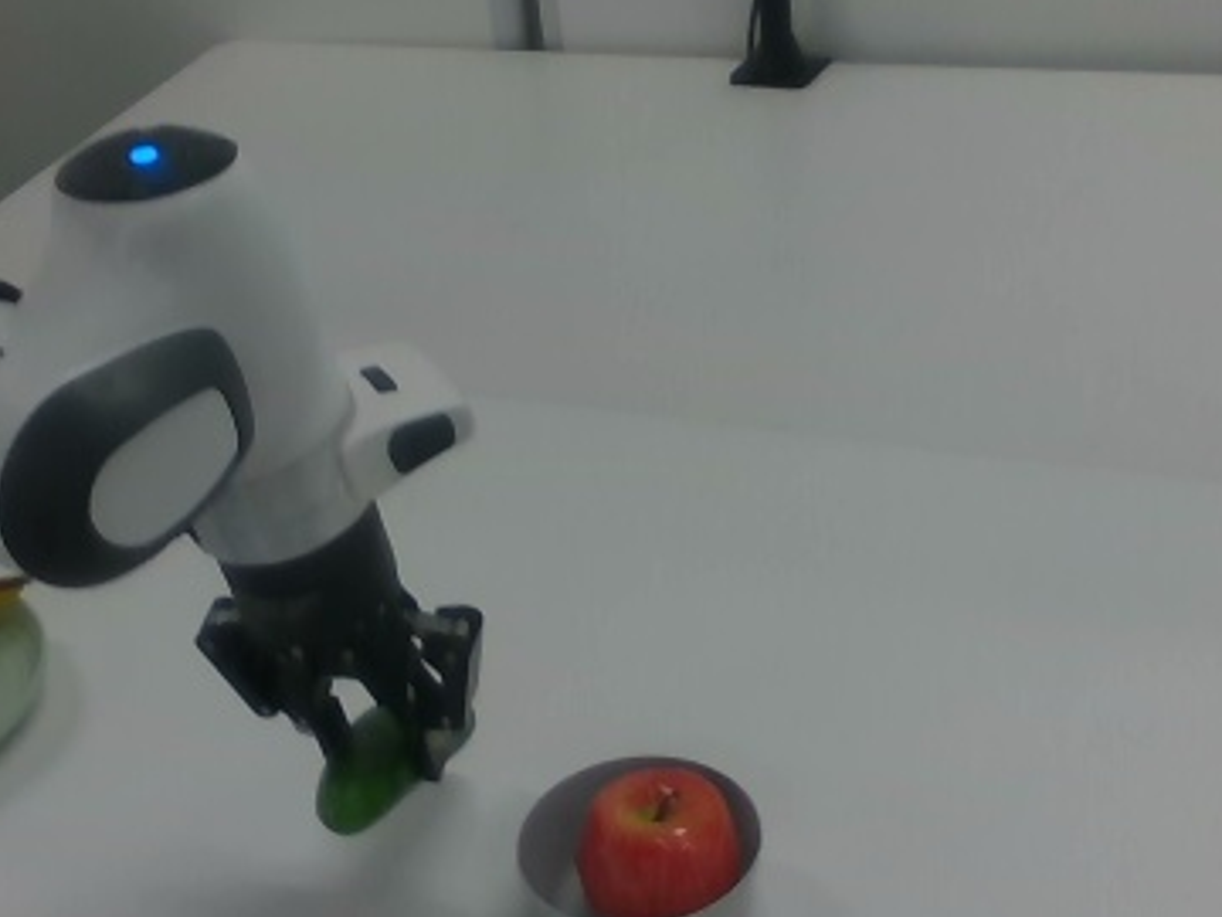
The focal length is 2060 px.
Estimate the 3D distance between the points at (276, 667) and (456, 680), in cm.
10.8
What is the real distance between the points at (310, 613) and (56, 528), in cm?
17.1
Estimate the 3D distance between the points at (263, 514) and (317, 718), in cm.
17.4
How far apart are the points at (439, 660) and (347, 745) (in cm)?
11.4
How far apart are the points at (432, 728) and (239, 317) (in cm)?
26.5
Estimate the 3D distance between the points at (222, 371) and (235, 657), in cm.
22.3
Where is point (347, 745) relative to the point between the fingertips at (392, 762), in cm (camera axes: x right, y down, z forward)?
-2.2, -0.8, 0.5
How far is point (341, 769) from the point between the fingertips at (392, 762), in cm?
2.5
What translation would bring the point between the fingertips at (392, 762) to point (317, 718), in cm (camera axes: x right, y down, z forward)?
-3.5, -2.4, -2.5
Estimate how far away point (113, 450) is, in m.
0.740
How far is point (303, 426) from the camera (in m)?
0.831
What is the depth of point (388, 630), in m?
0.922
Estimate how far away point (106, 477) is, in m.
0.744
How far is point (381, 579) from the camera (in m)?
0.907
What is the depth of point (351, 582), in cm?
89.0
